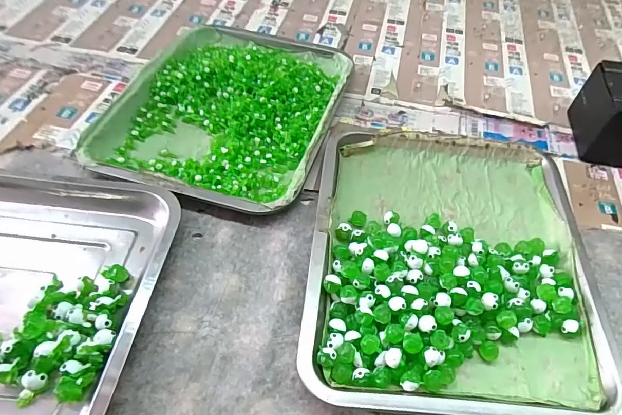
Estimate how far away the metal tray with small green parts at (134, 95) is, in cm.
48.0
